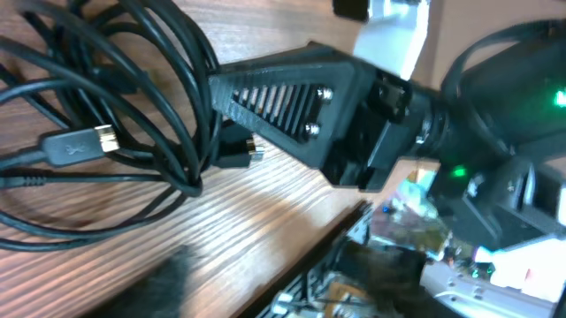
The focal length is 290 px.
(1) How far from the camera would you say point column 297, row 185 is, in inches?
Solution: 15.5
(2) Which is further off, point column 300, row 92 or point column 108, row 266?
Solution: point column 108, row 266
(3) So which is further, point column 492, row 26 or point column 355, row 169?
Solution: point column 492, row 26
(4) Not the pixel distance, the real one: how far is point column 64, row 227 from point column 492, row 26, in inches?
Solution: 35.3
